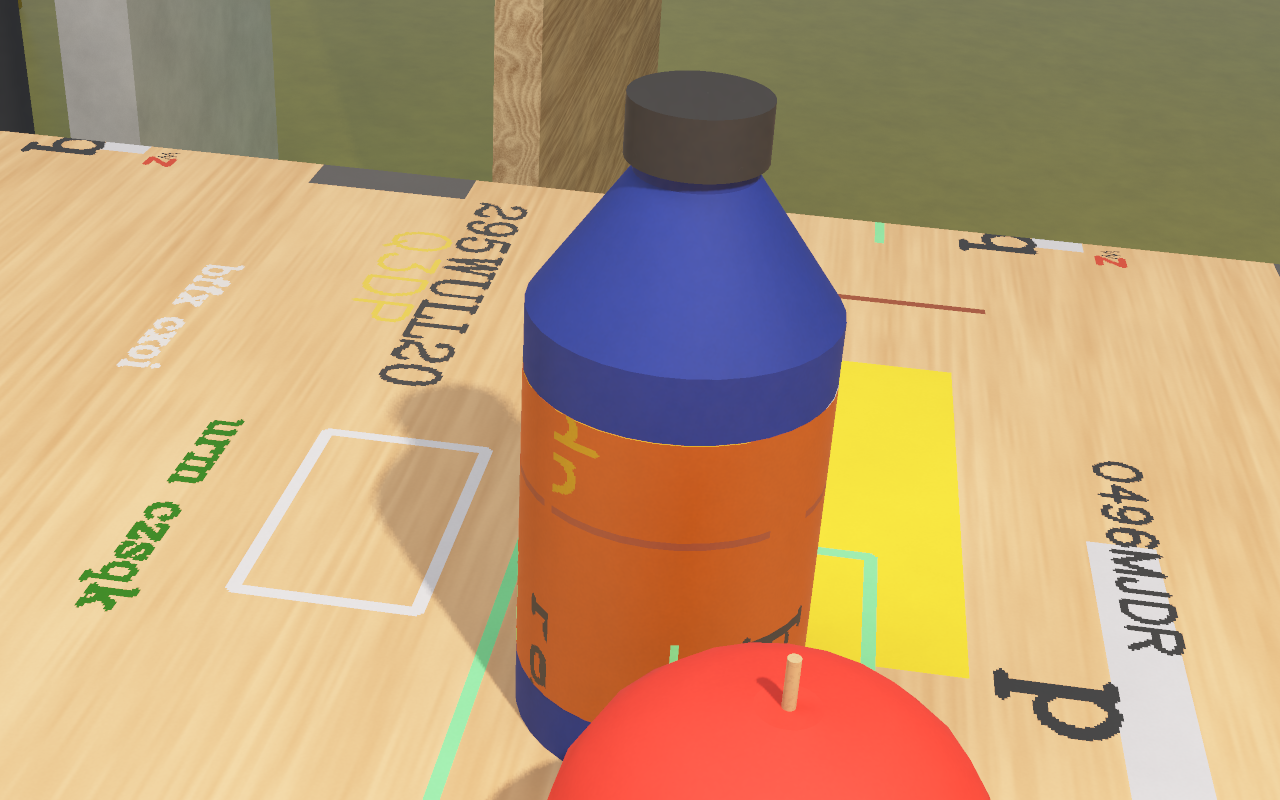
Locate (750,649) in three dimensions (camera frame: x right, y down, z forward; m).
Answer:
(0.020, 0.045, 0.297)

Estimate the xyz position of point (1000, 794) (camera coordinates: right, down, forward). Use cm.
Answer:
(8.2, 9.0, 37.4)

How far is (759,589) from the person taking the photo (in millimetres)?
350

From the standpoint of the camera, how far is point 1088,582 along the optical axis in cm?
45.0

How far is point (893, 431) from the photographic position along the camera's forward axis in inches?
20.34

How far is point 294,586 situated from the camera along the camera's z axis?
0.428 m

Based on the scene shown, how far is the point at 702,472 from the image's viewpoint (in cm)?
32.9

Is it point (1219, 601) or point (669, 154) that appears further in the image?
point (1219, 601)

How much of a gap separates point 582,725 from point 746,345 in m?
0.101

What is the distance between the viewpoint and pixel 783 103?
266.0 centimetres

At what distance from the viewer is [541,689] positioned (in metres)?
0.373

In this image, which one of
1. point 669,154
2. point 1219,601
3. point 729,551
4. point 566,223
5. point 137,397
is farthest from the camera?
point 566,223

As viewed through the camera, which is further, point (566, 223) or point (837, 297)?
point (566, 223)

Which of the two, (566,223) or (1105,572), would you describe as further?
(566,223)

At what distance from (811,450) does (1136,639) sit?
0.450 feet

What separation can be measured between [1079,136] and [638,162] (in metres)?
2.408

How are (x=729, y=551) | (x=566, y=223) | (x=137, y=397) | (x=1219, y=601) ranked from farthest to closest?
(x=566, y=223) > (x=137, y=397) > (x=1219, y=601) > (x=729, y=551)

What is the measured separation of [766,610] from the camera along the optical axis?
1.163 feet

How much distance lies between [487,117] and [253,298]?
6.545ft

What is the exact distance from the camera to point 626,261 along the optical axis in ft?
1.065

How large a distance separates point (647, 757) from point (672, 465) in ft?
0.237

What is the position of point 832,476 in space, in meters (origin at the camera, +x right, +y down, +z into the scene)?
(0.057, 0.023, 0.491)

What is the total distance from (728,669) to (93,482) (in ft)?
0.812
